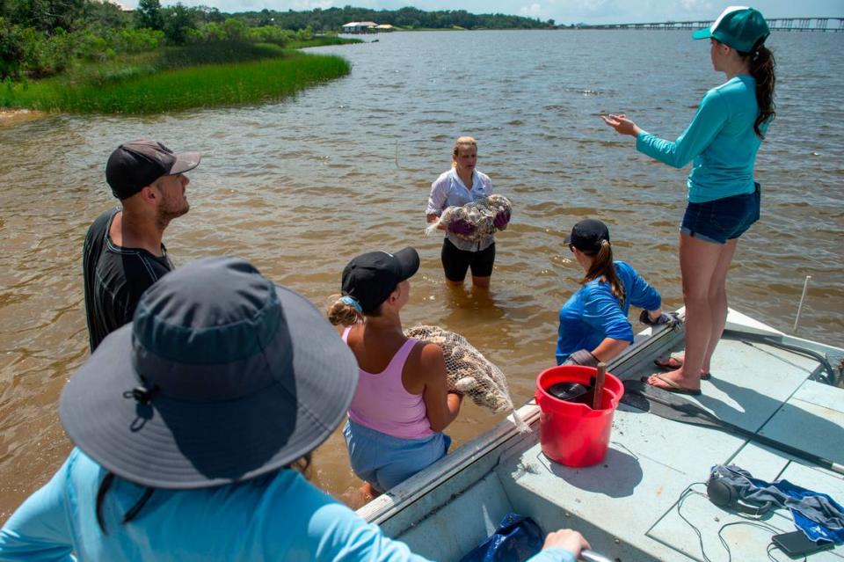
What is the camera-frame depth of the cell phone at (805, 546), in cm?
267.5
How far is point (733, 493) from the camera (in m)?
2.91
